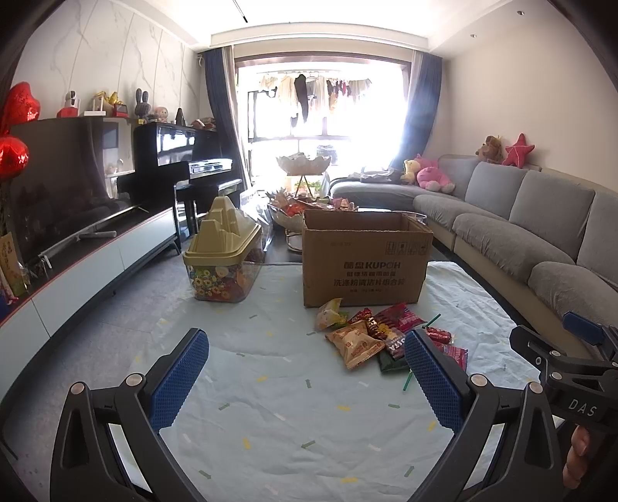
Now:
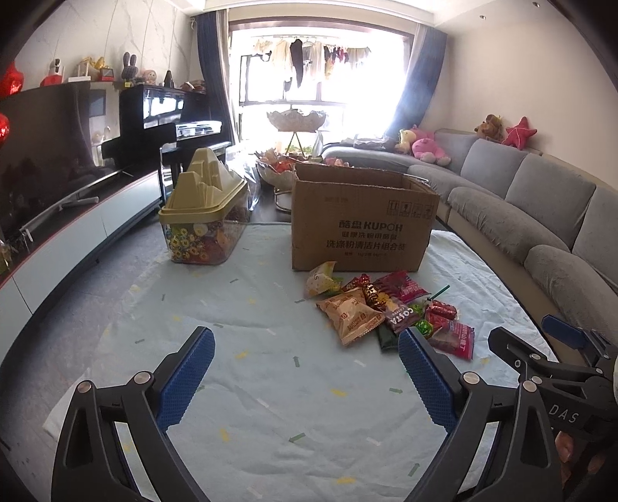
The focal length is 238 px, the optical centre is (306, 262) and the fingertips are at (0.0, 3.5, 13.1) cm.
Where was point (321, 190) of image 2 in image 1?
[327, 236]
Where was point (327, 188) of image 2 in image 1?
[332, 235]
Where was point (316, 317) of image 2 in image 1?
[325, 347]
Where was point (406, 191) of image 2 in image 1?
[402, 232]
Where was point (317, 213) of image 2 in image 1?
[325, 257]
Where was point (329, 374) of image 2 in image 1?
[336, 393]
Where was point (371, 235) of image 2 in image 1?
[373, 273]
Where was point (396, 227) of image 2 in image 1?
[394, 265]
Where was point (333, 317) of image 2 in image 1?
[339, 346]
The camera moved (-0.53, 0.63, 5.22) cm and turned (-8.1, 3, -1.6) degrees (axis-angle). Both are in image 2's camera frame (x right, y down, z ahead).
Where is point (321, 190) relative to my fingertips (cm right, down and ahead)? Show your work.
In image 1: (327, 236)
Lens distortion: too large to triangulate
Depth by eye ≈ 30.9 cm
Right of the camera ≈ 2.0 cm
Down from the camera ≈ -9.7 cm
From the fingertips = (right, down, depth) - fingertips = (2.0, -9.7, 30.9) - (0.0, 3.5, 13.1) = (2.0, -13.2, 17.8) cm
Between the fingers? no
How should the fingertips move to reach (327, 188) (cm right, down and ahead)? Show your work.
In image 1: (332, 235)
Lens distortion: too large to triangulate
Depth by eye ≈ 30.8 cm
Right of the camera ≈ 2.9 cm
Down from the camera ≈ -9.9 cm
From the fingertips = (right, down, depth) - fingertips = (2.9, -9.9, 30.8) - (0.0, 3.5, 13.1) = (2.9, -13.4, 17.7) cm
Between the fingers? no
